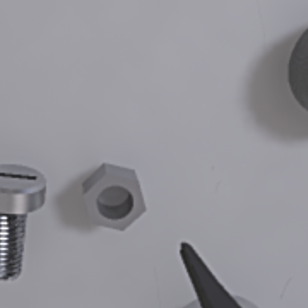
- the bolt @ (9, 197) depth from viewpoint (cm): 17.5
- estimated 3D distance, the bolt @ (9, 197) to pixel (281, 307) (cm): 15.6
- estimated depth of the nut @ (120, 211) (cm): 21.2
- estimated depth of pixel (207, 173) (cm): 22.1
